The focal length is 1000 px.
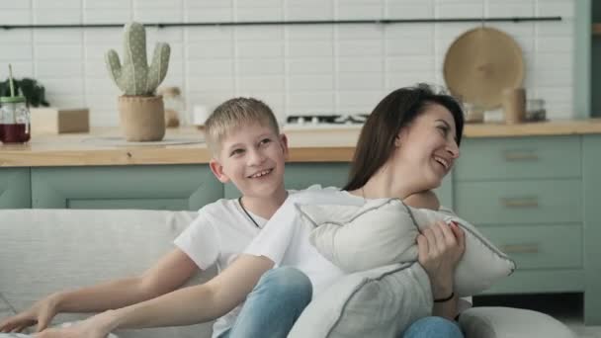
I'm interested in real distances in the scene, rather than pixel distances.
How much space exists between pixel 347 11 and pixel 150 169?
1852 mm

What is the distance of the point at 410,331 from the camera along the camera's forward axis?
5.95ft

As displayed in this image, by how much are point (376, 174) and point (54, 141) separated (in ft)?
5.51

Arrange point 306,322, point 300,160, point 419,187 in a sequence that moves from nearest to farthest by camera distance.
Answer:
point 306,322, point 419,187, point 300,160

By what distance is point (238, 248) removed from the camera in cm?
238

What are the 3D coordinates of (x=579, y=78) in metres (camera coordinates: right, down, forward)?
(1.31, -0.42, 4.67)

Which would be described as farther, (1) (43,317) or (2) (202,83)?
(2) (202,83)

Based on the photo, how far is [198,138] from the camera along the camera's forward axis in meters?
3.57

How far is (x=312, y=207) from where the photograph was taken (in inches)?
81.5

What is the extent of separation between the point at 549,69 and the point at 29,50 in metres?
2.46

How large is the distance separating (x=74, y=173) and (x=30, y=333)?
2.84 feet

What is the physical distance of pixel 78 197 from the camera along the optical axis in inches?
125

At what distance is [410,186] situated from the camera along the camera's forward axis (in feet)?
7.15

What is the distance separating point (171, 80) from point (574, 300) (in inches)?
84.2

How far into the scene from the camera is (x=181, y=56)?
470 cm

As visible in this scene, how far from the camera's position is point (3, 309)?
2535mm

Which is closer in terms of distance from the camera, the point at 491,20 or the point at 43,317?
the point at 43,317

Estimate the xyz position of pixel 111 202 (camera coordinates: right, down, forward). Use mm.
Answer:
(-607, 106, 3195)

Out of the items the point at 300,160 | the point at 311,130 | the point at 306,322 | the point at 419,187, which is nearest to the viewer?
the point at 306,322

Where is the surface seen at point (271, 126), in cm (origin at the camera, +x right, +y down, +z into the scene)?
(-7, -10, 233)

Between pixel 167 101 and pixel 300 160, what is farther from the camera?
pixel 167 101

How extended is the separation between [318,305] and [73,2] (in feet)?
10.6

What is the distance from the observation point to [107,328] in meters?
1.94
